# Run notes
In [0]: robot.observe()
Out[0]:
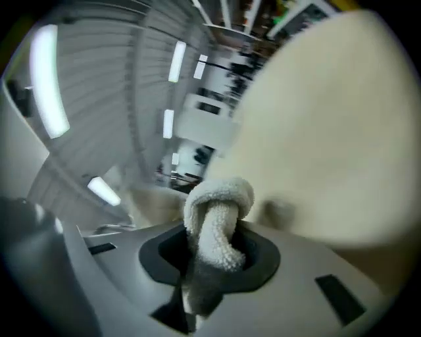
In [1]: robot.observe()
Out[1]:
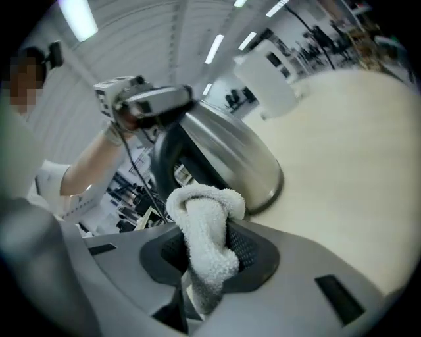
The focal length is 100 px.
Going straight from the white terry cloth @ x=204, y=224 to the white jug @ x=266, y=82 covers 0.44 m.
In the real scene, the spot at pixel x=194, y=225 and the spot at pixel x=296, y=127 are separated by 0.33 m, point to point.
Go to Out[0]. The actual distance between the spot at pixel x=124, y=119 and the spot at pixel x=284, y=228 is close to 2.77 m.
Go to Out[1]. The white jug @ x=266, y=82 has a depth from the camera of 0.26 m.
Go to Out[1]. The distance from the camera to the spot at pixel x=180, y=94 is 0.11 m.
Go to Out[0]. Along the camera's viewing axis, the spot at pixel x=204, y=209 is 0.08 m out.
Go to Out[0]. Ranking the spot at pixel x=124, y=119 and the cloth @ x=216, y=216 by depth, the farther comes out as the spot at pixel x=124, y=119.
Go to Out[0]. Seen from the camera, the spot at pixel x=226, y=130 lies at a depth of 0.37 m.
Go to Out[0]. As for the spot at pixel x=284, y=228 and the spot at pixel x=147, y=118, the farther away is the spot at pixel x=147, y=118.
